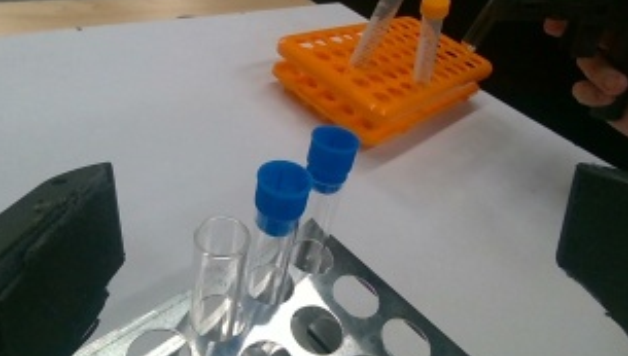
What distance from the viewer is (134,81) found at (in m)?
0.358

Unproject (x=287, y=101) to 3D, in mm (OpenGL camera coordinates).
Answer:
(-25, 70, -409)

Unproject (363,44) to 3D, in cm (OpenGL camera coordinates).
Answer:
(4.1, 11.4, -38.0)

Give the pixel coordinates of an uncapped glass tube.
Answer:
[219, 280]

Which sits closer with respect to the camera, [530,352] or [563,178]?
[530,352]

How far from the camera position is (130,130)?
31.2 centimetres

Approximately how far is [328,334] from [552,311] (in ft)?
0.726

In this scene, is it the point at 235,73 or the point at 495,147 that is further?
the point at 495,147

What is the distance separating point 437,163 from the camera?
407 millimetres

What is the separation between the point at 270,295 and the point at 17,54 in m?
0.314

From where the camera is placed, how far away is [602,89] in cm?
37.7

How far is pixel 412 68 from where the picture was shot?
0.435 metres

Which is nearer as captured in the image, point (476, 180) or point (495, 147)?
point (476, 180)

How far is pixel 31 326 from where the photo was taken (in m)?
0.062

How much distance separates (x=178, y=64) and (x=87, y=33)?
0.086m

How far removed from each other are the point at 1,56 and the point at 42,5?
14.6 centimetres

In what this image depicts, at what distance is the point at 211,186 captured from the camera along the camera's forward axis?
0.297 meters

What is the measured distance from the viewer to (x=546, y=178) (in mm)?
449
